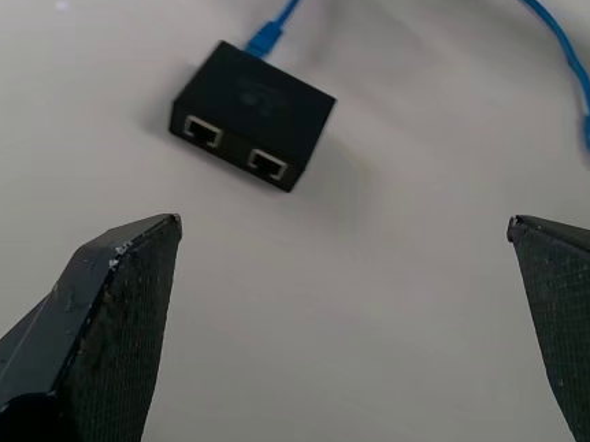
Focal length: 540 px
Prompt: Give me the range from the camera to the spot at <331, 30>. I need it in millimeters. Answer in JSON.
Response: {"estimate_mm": 255}

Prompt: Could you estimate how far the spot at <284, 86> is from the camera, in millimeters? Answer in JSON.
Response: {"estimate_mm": 205}

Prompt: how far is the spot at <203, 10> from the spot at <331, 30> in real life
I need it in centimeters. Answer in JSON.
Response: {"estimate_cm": 6.2}

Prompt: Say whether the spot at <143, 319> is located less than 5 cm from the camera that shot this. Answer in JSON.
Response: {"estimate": false}

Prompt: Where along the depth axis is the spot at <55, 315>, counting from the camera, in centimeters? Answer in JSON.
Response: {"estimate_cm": 6.5}

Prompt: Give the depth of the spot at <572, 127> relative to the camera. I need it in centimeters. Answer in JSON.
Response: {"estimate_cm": 28.7}

